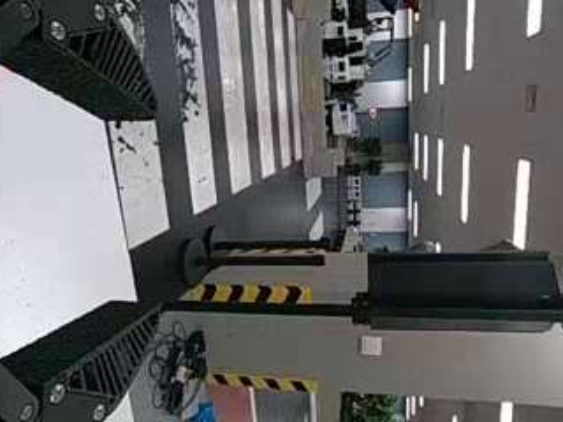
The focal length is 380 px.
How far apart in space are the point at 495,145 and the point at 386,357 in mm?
3419

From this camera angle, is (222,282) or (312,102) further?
(312,102)

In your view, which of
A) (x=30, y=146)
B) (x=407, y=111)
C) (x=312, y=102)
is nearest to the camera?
(x=30, y=146)

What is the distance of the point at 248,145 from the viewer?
3750 mm

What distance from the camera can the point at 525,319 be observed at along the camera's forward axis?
132.8cm

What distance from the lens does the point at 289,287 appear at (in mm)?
2436

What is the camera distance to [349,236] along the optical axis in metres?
12.749

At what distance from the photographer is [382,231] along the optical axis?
46.236 feet

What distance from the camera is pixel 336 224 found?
38.530 ft

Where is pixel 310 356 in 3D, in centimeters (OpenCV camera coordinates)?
(18.8, 92.7, 243.4)

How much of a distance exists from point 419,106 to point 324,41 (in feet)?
13.789

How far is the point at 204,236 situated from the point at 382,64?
41.113 ft

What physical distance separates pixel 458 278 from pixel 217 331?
1.646 meters

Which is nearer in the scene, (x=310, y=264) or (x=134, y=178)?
(x=134, y=178)

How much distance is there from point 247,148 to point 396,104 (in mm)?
11128

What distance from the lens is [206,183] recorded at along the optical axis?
2.817 meters

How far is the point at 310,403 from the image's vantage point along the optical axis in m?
6.595

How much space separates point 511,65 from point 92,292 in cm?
469.7

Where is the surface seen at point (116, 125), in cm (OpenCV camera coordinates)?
(-78.2, -40.8, 184.7)

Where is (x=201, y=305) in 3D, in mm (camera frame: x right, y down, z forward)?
(-346, 409, 1678)

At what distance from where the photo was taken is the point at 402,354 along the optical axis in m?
2.300

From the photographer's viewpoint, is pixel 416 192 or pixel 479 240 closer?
pixel 479 240

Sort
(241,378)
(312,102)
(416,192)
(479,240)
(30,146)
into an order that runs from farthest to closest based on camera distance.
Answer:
(416,192) → (312,102) → (479,240) → (241,378) → (30,146)
